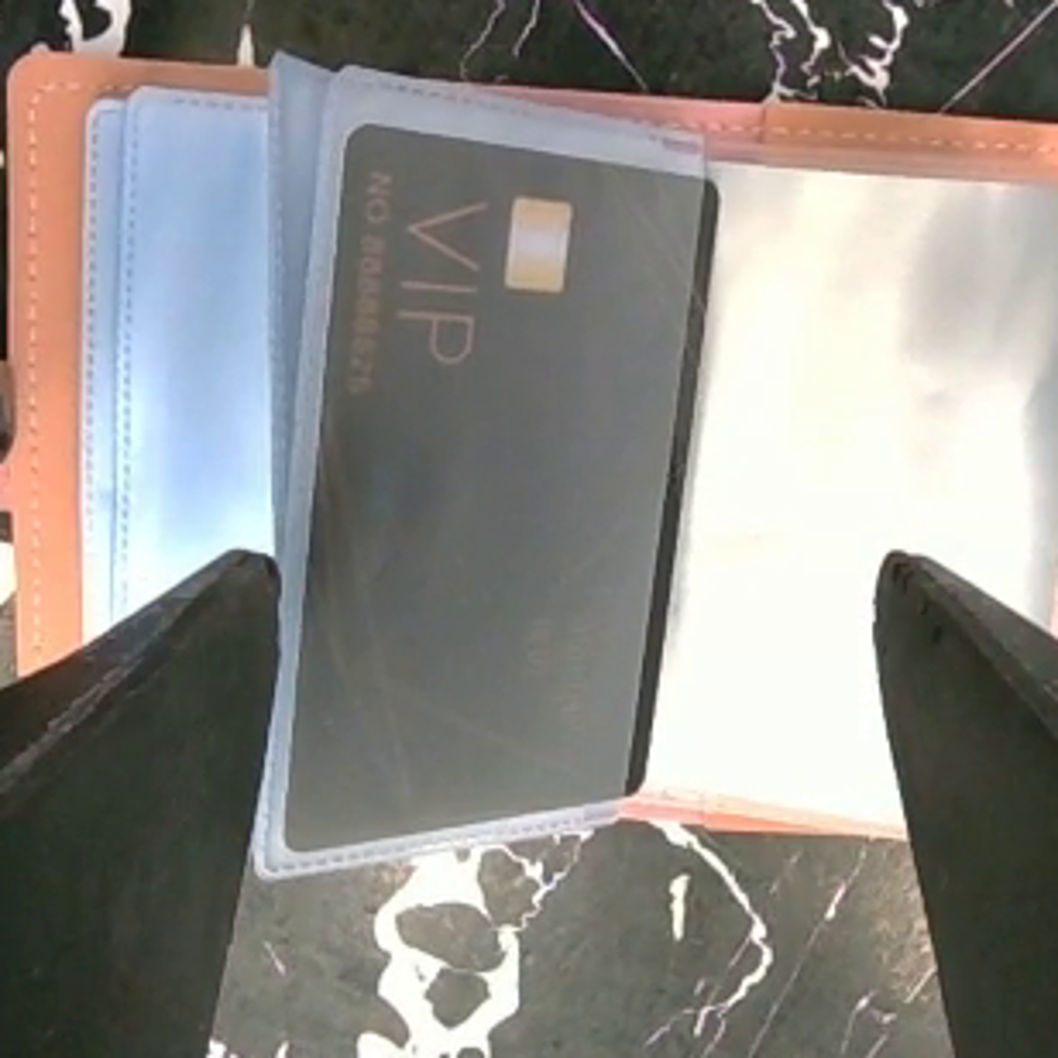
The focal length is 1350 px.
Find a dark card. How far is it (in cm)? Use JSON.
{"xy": [520, 290], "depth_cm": 15.5}
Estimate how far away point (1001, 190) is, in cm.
17.9
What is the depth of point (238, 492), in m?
0.185
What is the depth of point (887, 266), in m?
0.180
